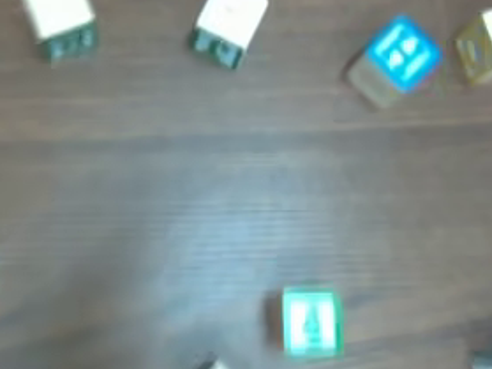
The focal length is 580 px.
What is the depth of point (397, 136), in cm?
33.2
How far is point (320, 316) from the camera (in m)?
0.287
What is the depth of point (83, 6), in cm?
29.9
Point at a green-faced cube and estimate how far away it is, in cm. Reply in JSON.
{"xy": [55, 0], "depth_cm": 29.8}
